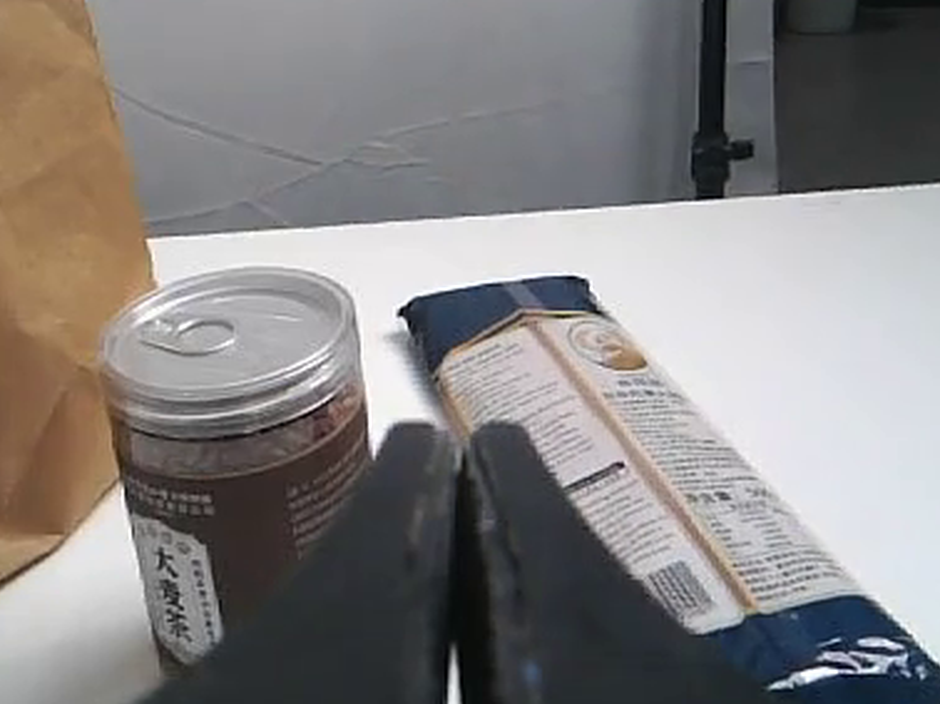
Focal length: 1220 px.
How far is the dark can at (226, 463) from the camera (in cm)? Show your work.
Actual span: about 7.2 cm
Endpoints: (124, 482), (366, 438)
Span in pixels = sqrt((366 - 124)^2 + (482 - 438)^2) = 246 px
Distance from the camera = focal length * actual span / span in pixels = 1220 * 7.2 / 246 = 35.7 cm
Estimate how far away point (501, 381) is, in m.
0.531
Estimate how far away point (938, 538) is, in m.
0.445
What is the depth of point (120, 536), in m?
0.483
